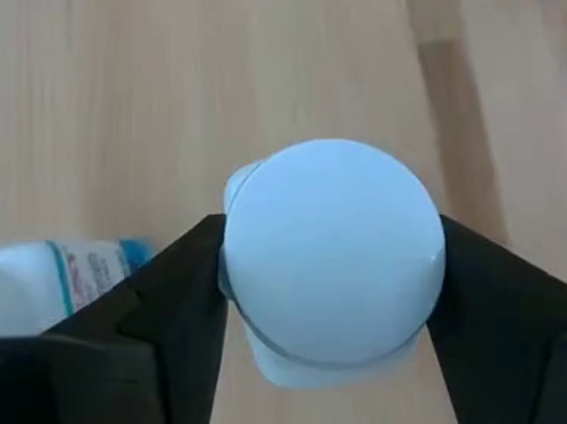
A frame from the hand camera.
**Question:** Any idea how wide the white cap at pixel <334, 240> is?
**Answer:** Approximately 3.8 centimetres

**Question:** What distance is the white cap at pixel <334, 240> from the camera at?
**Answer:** Approximately 9.0 centimetres

